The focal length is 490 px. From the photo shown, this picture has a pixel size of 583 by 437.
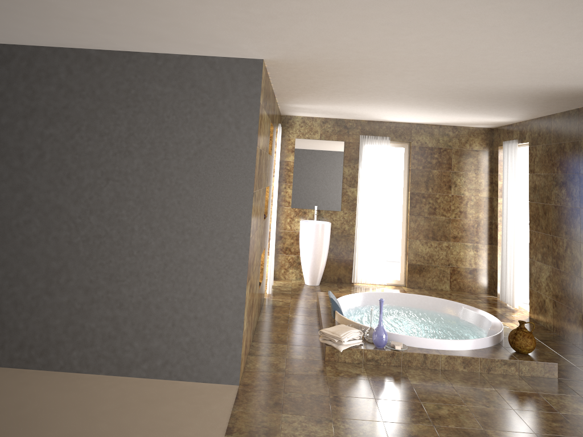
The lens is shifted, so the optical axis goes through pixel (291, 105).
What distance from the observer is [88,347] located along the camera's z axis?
373cm

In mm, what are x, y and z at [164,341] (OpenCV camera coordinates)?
(-963, 1786, 3725)

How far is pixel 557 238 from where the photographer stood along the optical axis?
5.64m

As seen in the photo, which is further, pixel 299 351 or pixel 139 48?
pixel 299 351

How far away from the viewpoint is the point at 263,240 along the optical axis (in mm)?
5462

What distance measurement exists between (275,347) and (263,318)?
0.89 metres

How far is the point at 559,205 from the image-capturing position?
5621 mm

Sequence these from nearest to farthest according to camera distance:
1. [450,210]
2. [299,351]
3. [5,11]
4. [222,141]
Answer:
[5,11]
[222,141]
[299,351]
[450,210]

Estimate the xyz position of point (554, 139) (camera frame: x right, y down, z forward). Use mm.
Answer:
(3116, 399, 5823)

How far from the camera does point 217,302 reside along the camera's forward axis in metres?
3.76

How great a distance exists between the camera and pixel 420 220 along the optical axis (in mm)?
7540

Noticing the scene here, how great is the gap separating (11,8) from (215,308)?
2.55 meters

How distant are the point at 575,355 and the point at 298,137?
4415 millimetres

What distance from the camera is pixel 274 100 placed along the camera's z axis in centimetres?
586

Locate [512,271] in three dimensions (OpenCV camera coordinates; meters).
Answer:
(2.96, 2.23, 6.58)

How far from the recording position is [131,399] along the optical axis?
3.35m

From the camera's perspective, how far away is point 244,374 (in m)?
3.88

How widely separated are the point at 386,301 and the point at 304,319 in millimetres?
1160

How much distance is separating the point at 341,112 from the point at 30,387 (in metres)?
4.82

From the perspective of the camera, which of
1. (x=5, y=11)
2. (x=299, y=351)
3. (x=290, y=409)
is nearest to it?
(x=5, y=11)

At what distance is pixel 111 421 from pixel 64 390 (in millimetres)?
592

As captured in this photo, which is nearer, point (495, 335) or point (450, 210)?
point (495, 335)
